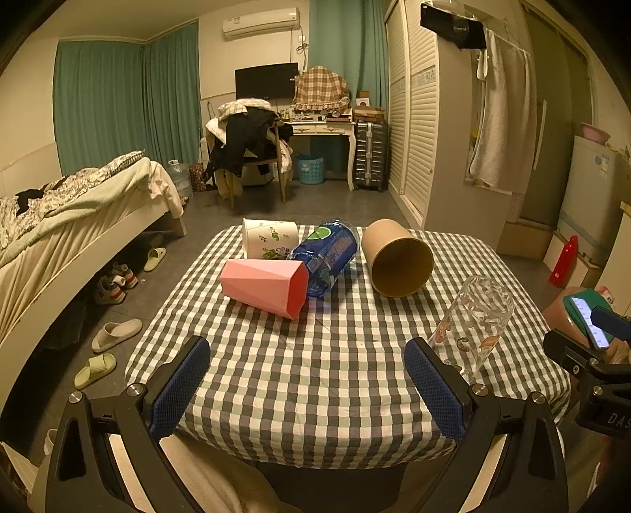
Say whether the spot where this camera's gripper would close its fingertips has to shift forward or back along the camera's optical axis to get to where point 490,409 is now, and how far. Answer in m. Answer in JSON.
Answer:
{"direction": "back", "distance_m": 0.080}

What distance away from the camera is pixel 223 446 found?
183 mm

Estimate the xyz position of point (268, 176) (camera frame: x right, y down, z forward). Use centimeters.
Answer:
(-40.6, -99.4, 243.4)

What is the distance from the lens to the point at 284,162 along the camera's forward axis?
6.034ft

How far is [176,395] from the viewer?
0.234 ft

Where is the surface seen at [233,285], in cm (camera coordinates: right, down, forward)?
(-8.6, 1.7, 27.7)

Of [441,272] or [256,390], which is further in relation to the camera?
[441,272]

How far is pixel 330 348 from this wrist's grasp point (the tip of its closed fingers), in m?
0.124

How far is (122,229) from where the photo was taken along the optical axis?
1.010 meters

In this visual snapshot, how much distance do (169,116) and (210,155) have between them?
1.758 m

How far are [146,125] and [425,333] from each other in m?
3.972

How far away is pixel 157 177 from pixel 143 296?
742 millimetres

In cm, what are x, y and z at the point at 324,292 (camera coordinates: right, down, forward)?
(2.2, 2.7, 29.9)

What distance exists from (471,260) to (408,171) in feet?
5.553

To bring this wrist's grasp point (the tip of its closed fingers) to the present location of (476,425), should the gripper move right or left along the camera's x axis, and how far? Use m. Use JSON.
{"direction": "right", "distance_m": 0.050}

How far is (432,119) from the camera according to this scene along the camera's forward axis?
110.7 centimetres

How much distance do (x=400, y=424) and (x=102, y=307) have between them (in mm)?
1465

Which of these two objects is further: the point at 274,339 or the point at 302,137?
the point at 302,137

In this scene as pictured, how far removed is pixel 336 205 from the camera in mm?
2020

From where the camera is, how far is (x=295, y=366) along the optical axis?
224 millimetres

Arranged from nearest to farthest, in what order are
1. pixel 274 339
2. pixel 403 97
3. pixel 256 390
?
pixel 256 390, pixel 274 339, pixel 403 97

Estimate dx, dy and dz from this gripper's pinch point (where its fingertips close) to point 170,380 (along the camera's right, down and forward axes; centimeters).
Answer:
(-4.9, 0.5, -5.9)

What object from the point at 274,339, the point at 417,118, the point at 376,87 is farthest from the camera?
the point at 376,87

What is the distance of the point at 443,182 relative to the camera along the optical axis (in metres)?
1.130

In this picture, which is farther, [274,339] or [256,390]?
[274,339]

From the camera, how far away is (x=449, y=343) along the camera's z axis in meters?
0.176

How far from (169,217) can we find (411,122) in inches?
78.26
